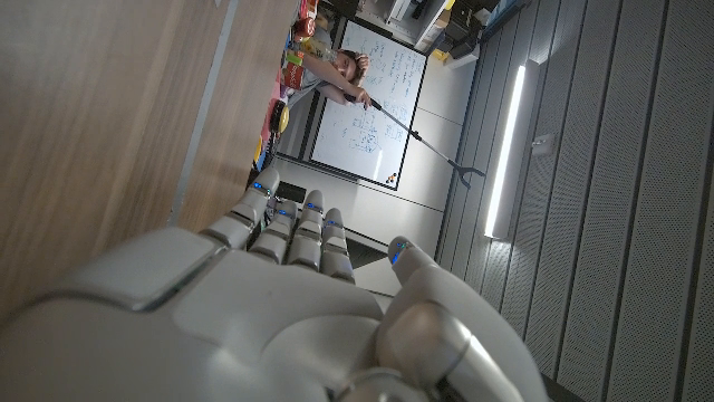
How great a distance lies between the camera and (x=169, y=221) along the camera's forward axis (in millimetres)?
238

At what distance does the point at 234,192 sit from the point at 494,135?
2251 mm

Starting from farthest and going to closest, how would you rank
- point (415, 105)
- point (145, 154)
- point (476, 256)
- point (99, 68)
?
point (415, 105)
point (476, 256)
point (145, 154)
point (99, 68)

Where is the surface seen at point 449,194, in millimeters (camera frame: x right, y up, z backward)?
(984, 114, -2511)

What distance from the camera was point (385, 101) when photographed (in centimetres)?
213.8

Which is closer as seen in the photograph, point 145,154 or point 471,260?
point 145,154

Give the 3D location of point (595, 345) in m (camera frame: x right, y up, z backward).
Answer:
(1.118, -0.589, -1.138)

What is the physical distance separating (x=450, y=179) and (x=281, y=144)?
1.68 meters

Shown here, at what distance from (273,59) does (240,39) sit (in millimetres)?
181

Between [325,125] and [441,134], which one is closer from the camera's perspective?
[325,125]

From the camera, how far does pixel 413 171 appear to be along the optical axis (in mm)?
2449

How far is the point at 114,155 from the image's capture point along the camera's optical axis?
0.503 feet

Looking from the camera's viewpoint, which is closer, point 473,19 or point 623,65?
point 623,65

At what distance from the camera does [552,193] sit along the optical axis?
1500 mm

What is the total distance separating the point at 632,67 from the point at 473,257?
1.34 metres

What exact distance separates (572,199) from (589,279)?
41.1 centimetres

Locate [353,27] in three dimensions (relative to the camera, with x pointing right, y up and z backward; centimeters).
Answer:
(0.7, 139.8, -208.3)

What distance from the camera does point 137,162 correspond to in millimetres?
176

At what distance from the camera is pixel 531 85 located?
1.78 metres

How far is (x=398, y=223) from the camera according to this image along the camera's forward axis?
2414mm

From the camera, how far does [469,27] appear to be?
2084 millimetres

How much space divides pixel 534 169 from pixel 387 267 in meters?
1.41

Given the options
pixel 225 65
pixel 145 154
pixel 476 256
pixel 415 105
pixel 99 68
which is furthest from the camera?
pixel 415 105
